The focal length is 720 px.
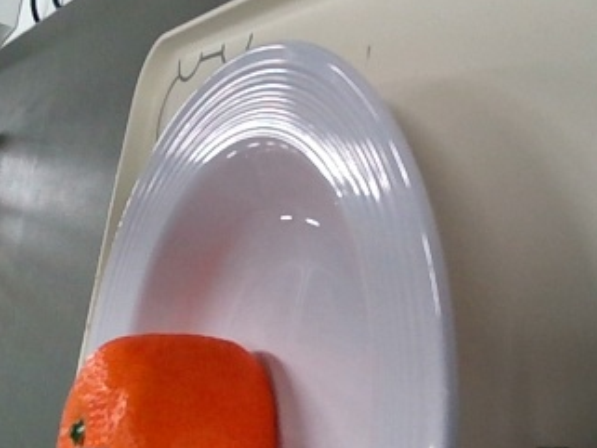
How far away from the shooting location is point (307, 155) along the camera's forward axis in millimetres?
199

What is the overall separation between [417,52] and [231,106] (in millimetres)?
65

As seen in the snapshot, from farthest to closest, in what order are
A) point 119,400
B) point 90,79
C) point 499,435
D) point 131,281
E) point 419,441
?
point 90,79, point 131,281, point 119,400, point 499,435, point 419,441

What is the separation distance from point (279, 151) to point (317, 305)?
1.98 inches

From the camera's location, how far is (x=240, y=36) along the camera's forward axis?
1.068ft

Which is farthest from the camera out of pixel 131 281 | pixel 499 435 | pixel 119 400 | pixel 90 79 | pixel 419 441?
pixel 90 79

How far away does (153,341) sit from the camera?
0.766 feet

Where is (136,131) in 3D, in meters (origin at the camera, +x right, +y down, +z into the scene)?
(-0.089, -0.052, 0.411)

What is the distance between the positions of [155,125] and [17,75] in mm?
532

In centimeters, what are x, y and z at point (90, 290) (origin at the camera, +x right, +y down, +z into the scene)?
(-12.8, 4.2, 46.1)

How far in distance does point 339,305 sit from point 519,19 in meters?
0.098

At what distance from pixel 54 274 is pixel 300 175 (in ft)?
1.212

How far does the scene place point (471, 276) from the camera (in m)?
0.181

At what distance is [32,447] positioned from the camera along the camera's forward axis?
19.91 inches

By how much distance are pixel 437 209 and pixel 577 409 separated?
0.224ft

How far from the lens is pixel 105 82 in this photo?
0.529m

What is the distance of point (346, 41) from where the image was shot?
0.251 m

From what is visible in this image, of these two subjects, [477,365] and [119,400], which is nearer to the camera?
[477,365]

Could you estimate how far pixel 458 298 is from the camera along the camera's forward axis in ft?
0.602

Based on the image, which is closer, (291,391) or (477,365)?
(477,365)

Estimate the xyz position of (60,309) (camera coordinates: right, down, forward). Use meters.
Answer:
(-0.163, 0.059, 0.512)

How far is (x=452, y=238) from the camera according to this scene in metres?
0.190

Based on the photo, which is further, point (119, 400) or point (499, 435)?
point (119, 400)
